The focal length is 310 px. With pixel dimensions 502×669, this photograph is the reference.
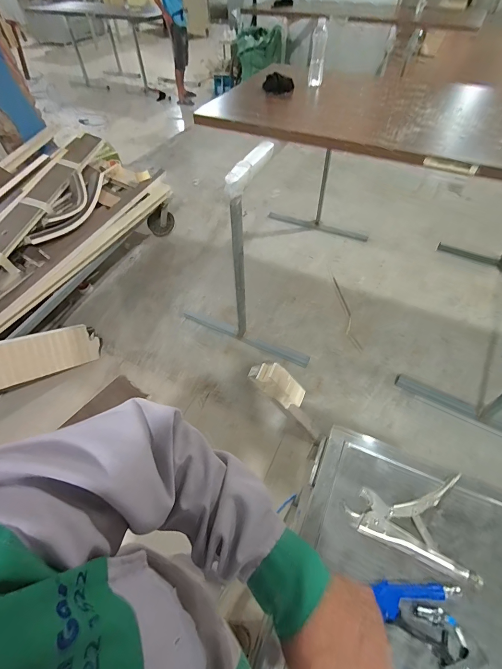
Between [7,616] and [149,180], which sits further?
[149,180]

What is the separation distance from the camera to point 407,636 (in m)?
0.464

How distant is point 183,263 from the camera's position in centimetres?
211.2

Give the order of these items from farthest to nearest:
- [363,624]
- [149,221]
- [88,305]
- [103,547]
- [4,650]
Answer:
[149,221] > [88,305] > [363,624] > [103,547] > [4,650]

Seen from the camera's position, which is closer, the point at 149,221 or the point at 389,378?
the point at 389,378

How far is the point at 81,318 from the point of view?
1.905 metres

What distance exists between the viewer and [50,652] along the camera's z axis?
5.91 inches

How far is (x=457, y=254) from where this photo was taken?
2116 millimetres

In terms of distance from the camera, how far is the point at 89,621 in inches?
6.75

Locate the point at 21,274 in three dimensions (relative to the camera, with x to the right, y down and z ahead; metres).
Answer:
(-1.171, -0.305, 1.572)

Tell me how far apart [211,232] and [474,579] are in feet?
7.647

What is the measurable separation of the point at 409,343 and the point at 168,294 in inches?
58.74

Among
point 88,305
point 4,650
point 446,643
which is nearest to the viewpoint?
point 4,650

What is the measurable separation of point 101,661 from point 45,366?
1.640 m

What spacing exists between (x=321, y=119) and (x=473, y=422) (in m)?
1.622

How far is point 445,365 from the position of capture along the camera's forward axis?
164.2 centimetres

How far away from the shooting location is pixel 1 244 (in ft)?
4.805

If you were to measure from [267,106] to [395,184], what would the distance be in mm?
1502

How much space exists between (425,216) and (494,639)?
2.491 metres

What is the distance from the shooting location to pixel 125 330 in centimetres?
177.8

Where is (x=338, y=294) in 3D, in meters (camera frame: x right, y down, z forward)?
(0.557, -0.255, 1.957)

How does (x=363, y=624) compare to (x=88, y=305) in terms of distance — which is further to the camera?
(x=88, y=305)

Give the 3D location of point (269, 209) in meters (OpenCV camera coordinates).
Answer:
(0.152, -1.035, 2.537)
